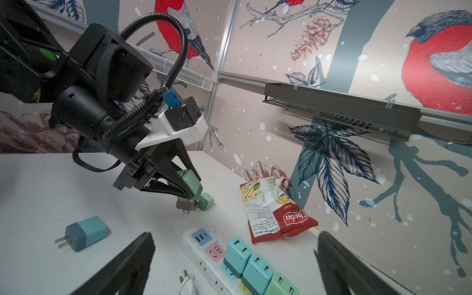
Coming at the white power strip from the side nearest the gripper: is that from the left or right in the image? right
From the camera's view, which side of the white power strip, left or right, is nearer to the gripper? right
If the teal plug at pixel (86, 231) were knocked straight sideways toward the farther of the photo's left and right edges, which edge would it head for, right or left? right
To come at the teal plug from its side facing away from the gripper, should you approach it from its right or left, in the camera's view? left
